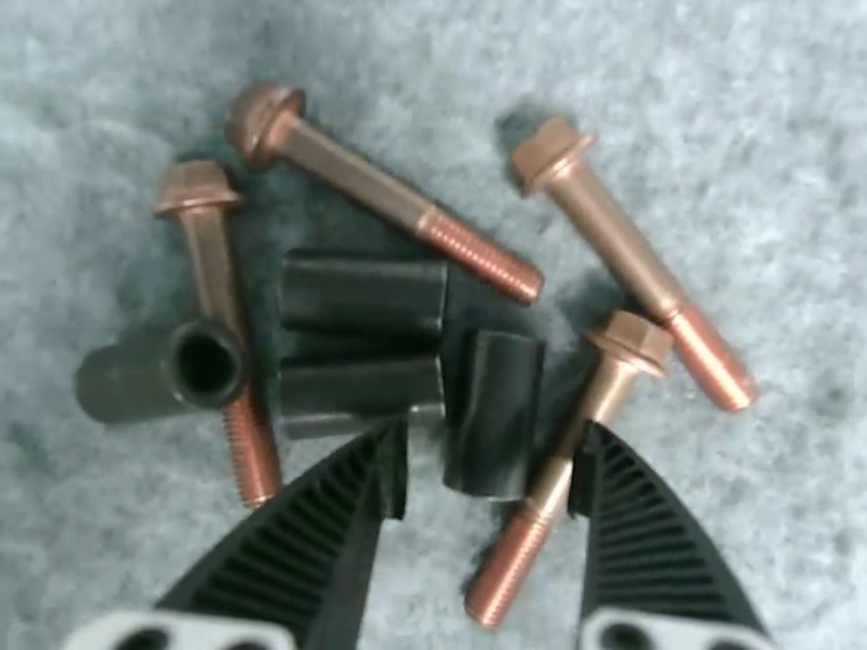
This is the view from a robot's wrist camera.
1. What's the straight distance from the short dark steel sleeve at (x=489, y=457) over to the copper flanged bolt at (x=549, y=161), in centimeters?
I'd say 6.0 cm.
2. how long the short dark steel sleeve at (x=489, y=457) in real life
Report lengths in centimeters.
About 3.3 cm.
3. Grasp planning: width of the short dark steel sleeve at (x=489, y=457), in centimeters?
Roughly 1.5 cm.
4. So how far away from us is the short dark steel sleeve at (x=489, y=457) in this picture, in centimeters?
Approximately 12.3 cm.
